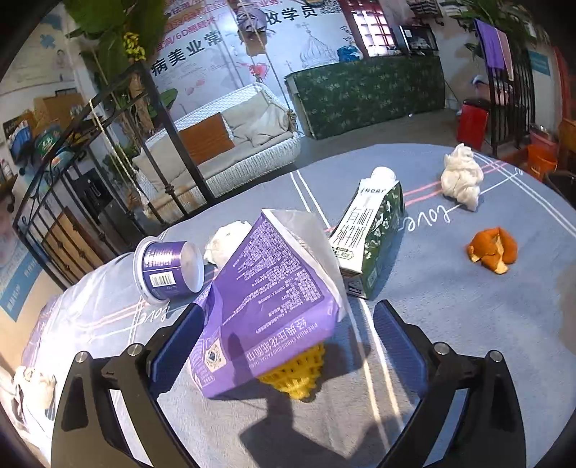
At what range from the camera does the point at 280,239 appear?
13.1cm

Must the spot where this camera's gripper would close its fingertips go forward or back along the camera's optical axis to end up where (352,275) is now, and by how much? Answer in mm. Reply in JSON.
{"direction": "forward", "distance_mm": 30}

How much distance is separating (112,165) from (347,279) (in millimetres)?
2653

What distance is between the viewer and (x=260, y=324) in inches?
4.60

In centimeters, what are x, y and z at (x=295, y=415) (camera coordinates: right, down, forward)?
(0.5, 12.1, 12.0)

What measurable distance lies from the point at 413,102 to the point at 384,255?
2675 millimetres

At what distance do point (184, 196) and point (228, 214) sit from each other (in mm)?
1053

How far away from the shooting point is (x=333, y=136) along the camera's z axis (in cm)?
205.1

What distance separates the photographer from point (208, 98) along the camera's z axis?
195.2cm

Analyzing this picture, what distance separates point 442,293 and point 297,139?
124.9 cm

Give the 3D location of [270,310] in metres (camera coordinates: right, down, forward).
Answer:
(-0.010, 0.037, 0.116)

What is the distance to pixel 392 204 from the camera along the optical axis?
19.0cm

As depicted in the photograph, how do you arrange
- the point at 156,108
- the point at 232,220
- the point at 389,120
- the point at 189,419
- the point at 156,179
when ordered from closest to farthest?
1. the point at 189,419
2. the point at 232,220
3. the point at 156,108
4. the point at 156,179
5. the point at 389,120

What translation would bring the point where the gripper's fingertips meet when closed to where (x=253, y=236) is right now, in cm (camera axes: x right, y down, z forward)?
(-2.4, -3.9, 1.9)

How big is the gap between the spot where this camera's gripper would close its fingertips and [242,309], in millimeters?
30

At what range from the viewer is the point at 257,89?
4.676ft

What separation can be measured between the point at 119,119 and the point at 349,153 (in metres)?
2.47

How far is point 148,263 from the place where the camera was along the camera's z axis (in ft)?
0.75

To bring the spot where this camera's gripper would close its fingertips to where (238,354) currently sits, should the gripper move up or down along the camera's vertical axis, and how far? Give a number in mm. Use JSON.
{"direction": "down", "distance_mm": 32}

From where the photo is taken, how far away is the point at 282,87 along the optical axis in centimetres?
203.1

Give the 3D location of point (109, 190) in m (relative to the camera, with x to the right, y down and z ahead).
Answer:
(-1.430, -0.408, 1.291)

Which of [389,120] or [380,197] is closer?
[380,197]

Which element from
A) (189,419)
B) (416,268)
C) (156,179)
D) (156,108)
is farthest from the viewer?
(156,179)

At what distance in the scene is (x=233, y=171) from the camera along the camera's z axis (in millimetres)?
1242

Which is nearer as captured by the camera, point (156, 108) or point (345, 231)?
point (345, 231)

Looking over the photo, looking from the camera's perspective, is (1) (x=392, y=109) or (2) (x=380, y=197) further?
(1) (x=392, y=109)

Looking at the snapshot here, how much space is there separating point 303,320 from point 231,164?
128.7 cm
